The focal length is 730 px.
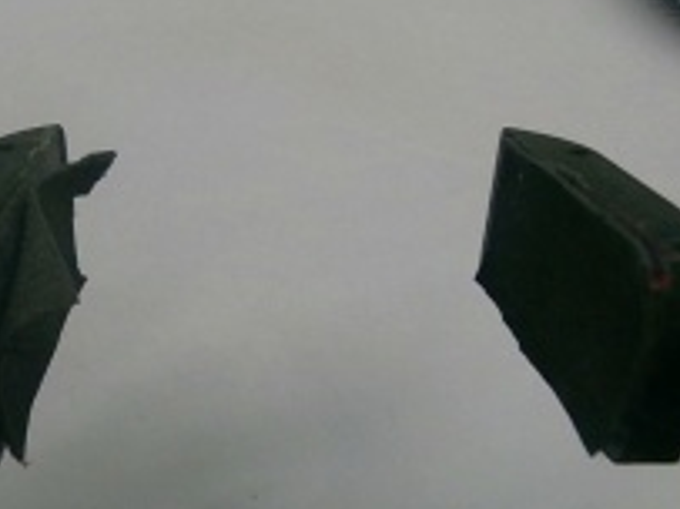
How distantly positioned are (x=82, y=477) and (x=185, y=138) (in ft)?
0.318

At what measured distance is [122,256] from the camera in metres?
0.160

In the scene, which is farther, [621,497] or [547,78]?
[547,78]

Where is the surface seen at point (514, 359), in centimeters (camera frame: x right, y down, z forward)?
(3.8, 2.3, 16.8)

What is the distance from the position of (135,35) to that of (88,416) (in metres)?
0.131

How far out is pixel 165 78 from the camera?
0.677ft

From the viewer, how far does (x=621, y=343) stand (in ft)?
0.281

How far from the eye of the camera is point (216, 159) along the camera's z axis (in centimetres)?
18.9

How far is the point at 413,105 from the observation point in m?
0.225

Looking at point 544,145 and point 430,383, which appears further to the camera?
point 430,383

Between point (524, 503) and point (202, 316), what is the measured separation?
73 millimetres

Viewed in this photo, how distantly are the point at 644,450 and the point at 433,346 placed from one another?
78 millimetres

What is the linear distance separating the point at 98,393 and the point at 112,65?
0.359 ft

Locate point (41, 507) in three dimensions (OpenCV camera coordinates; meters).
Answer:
(-0.051, 0.044, 0.121)

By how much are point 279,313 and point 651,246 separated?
0.093m

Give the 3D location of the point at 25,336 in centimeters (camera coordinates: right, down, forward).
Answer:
(-3.9, 1.0, 8.5)

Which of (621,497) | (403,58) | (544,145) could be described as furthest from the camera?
(403,58)

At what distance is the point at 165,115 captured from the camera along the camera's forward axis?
19.6 cm

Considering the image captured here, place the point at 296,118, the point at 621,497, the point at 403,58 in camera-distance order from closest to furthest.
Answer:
the point at 621,497, the point at 296,118, the point at 403,58

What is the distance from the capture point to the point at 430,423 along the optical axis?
0.499ft

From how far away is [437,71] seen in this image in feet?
0.787

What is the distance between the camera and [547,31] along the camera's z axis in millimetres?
274

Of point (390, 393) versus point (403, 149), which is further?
point (403, 149)
